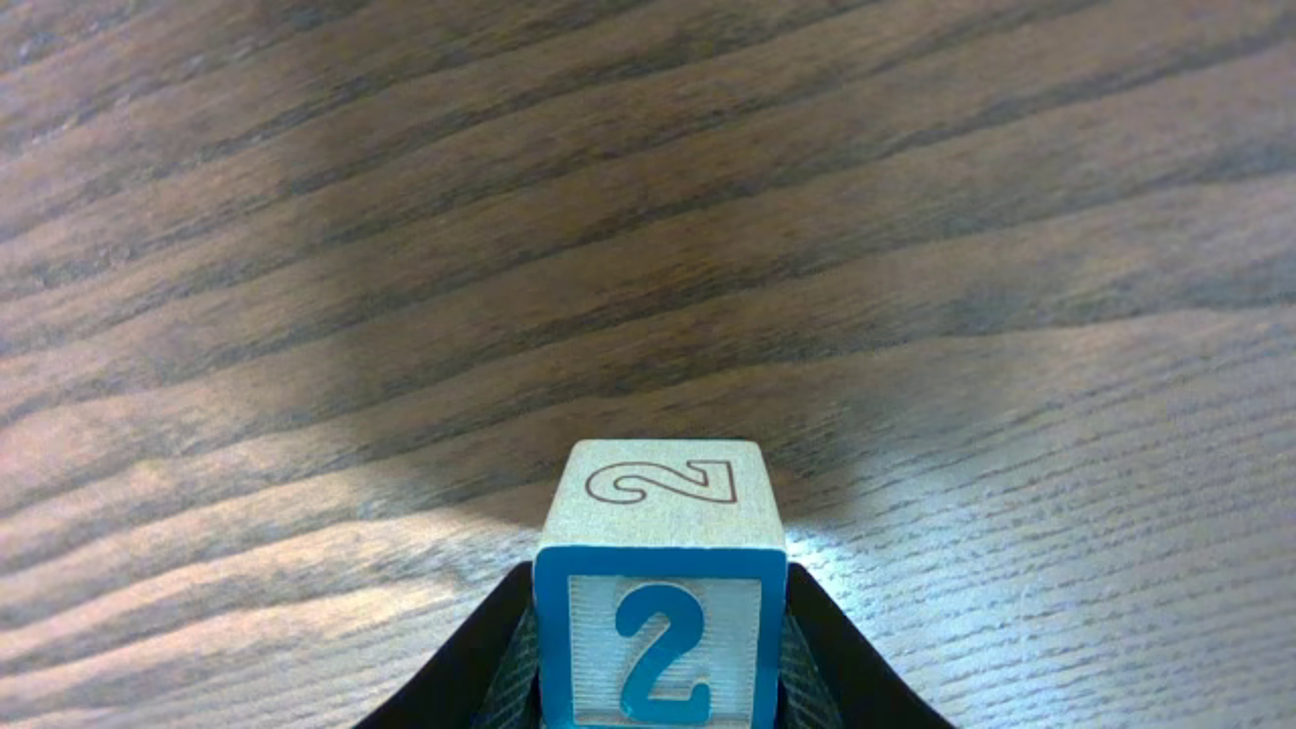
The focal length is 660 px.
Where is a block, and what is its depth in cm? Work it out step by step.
Location: (659, 576)
Opposite edges: (535, 584), (784, 584)
Apparent size = 784 - 535 = 249 px
Actual size ≈ 2.8 cm
Depth = focal length × actual size / apparent size = 660 × 2.8 / 249 = 7.4 cm
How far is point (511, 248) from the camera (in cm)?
9.7
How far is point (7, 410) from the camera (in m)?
0.108
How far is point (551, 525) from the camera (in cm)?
7.9
